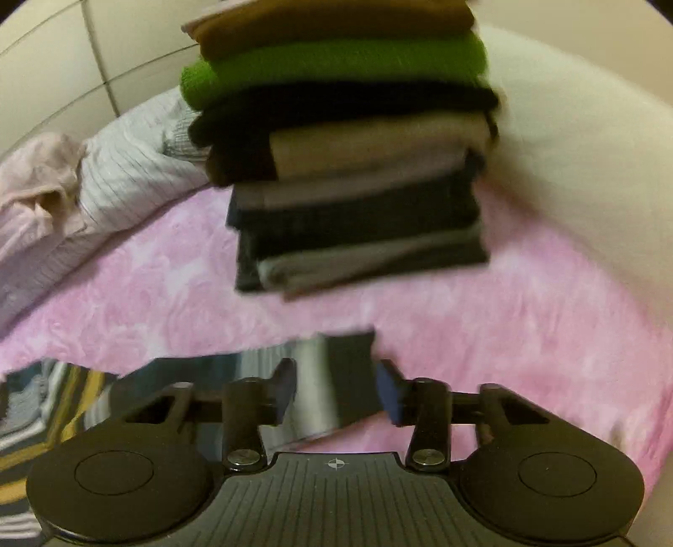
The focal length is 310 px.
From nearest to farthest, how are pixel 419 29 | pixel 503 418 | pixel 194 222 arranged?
pixel 503 418 → pixel 419 29 → pixel 194 222

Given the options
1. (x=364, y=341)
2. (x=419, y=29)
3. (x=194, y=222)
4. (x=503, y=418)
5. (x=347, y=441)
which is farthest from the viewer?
(x=194, y=222)

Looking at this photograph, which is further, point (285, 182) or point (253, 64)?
point (285, 182)

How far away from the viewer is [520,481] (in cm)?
4.5

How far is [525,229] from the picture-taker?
1.235 ft

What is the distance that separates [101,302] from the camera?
0.383 metres

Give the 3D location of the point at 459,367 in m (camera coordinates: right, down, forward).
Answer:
(0.110, 0.073, 0.277)

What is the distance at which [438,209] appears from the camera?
11.72 inches

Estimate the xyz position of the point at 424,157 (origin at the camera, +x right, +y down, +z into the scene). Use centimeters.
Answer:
(7.2, -11.7, 25.3)

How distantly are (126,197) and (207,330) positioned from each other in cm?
32.0

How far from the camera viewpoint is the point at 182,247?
433 millimetres

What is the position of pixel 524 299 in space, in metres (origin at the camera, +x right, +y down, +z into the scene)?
(0.204, 0.010, 0.311)

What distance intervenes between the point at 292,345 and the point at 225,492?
270 mm

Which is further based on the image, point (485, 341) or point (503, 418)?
point (485, 341)

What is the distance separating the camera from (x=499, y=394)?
82 millimetres

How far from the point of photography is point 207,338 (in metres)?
0.331

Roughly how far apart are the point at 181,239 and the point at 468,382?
444 millimetres

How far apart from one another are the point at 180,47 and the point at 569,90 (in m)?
1.928

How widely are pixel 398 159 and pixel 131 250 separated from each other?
45.5cm

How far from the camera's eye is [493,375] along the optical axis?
0.870ft

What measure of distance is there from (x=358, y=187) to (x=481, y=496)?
26.1 centimetres

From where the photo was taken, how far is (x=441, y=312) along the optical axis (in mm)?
317

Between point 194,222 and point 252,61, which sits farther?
point 194,222
